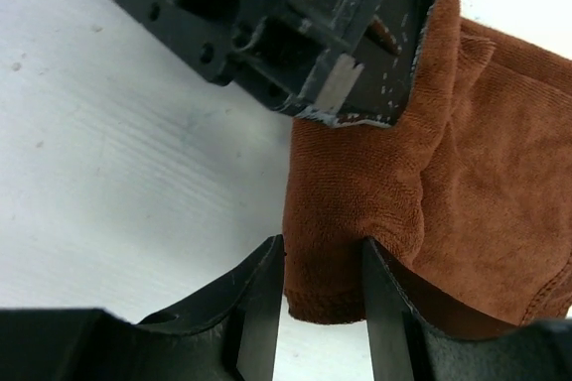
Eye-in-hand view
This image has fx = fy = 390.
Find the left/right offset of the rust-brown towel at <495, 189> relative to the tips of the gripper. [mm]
84 to the right
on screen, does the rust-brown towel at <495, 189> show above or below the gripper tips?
above
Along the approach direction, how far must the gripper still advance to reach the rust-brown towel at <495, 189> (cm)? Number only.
4.3
